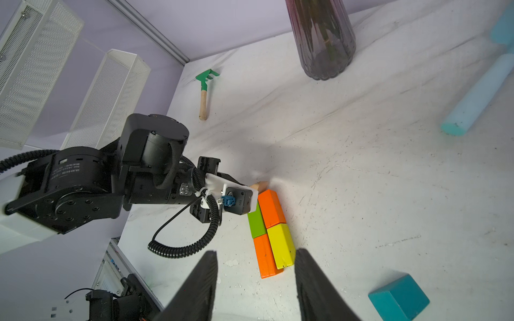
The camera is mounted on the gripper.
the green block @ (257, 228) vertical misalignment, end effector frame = Down by 167 millimetres.
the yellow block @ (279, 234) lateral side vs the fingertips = Right.
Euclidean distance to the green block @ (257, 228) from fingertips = 244 millimetres.
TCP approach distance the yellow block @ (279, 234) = 155 millimetres.
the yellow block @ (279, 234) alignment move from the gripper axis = Right by 41 millimetres, then down by 157 millimetres.
